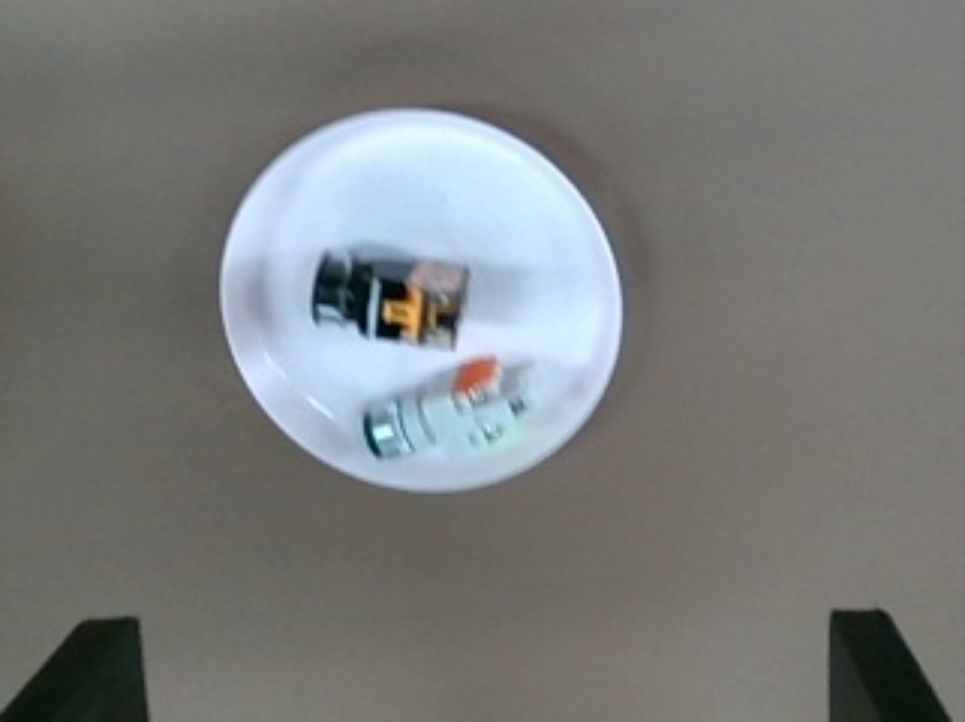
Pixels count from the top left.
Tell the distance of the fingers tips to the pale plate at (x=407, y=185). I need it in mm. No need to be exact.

about 381 mm

